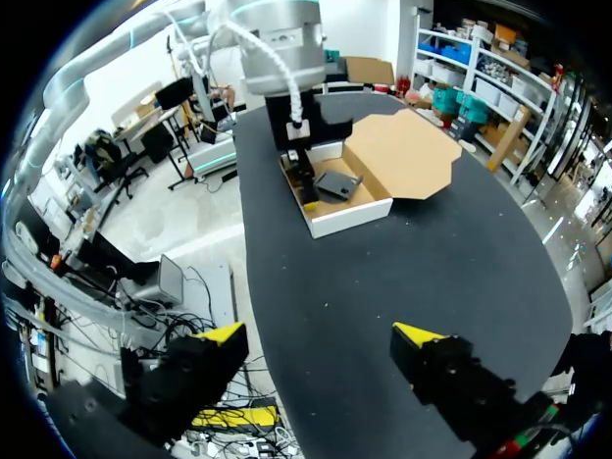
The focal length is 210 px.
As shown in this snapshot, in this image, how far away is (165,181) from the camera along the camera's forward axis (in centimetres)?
194.8

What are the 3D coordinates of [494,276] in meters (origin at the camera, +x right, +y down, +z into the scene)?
(0.347, 0.077, 0.251)

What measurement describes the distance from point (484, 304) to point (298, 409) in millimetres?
331

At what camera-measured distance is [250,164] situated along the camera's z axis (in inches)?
19.21

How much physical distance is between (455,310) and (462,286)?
0.148 ft

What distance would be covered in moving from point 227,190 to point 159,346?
1.28 metres

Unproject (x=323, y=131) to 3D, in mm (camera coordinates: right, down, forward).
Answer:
(21, -132, 254)

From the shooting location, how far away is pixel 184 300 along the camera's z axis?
96.9cm

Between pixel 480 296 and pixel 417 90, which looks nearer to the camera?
pixel 480 296

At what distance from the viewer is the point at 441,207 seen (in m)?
0.35

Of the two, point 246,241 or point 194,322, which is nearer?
point 246,241

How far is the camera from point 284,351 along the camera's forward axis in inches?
9.30

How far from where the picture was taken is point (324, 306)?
268mm

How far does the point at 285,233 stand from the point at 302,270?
0.244 feet

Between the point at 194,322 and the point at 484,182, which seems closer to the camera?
the point at 484,182

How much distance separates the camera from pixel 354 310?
0.852ft

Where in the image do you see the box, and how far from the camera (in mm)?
(343,196), 362 mm

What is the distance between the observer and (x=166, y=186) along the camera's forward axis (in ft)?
6.14
